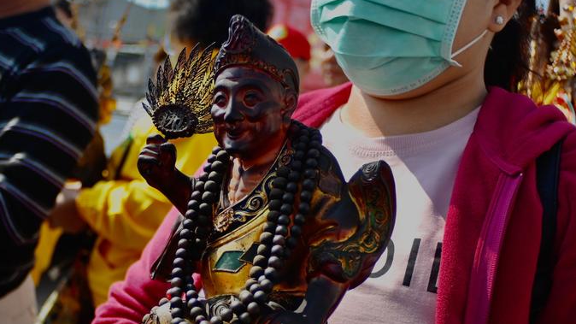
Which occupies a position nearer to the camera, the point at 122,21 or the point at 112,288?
the point at 112,288

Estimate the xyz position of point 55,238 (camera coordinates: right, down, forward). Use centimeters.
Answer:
(-105, 35, 336)

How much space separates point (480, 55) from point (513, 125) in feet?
0.67

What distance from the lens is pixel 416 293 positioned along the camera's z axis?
1221 millimetres

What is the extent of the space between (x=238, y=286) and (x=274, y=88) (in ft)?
0.91

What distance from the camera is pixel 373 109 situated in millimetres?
1462

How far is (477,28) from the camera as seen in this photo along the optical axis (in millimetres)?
1436

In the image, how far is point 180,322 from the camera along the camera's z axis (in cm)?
102

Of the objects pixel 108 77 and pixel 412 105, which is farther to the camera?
pixel 108 77

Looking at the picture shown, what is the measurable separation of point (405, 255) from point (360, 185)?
0.85ft

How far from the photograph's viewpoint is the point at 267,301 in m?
0.96

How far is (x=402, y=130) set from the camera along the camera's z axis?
55.6 inches

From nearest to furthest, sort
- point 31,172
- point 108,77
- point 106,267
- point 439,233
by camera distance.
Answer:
point 439,233, point 31,172, point 106,267, point 108,77

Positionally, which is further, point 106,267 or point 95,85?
point 106,267

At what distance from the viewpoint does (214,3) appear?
319 cm

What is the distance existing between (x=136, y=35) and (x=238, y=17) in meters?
19.8

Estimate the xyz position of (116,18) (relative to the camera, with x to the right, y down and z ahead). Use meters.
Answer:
(-4.26, -3.57, 18.91)

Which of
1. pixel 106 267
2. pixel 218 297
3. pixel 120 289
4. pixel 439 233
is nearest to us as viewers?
pixel 218 297

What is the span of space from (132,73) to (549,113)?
1471cm

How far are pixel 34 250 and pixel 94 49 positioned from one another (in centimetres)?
253

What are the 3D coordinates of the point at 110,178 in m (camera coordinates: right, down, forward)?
(-0.76, 0.07, 3.21)

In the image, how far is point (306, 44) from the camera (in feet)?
12.8

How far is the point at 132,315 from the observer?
56.8 inches
